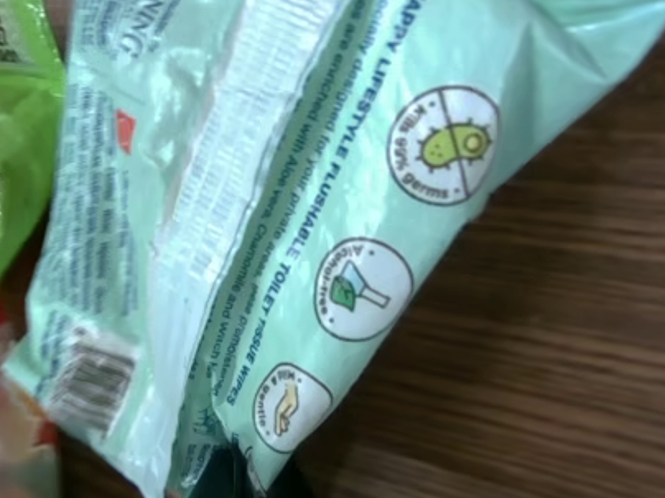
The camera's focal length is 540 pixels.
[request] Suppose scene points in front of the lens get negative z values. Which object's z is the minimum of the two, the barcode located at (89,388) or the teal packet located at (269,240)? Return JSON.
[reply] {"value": "the barcode"}
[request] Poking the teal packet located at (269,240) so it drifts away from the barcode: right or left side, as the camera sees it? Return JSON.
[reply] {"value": "left"}
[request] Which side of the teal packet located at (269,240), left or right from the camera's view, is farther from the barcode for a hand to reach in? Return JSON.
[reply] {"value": "right"}
